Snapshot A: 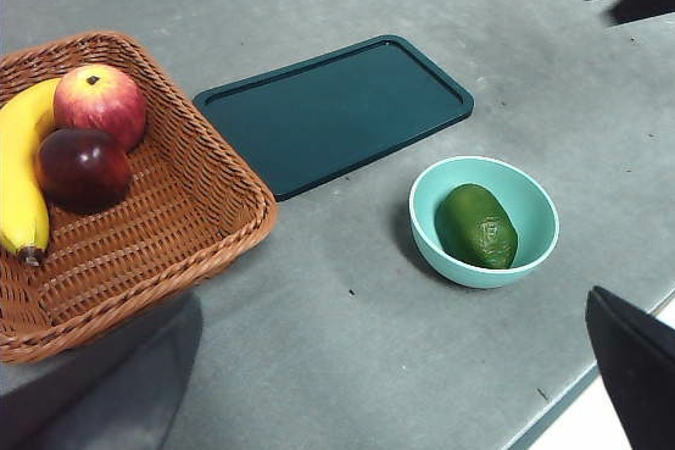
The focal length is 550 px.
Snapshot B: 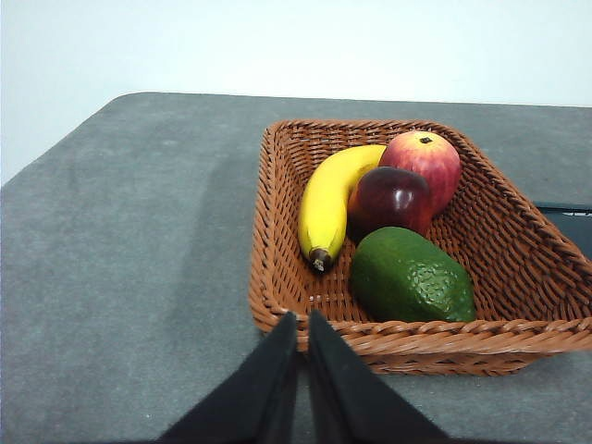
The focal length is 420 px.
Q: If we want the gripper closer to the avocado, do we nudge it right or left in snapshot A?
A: right
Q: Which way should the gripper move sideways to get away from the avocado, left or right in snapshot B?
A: left
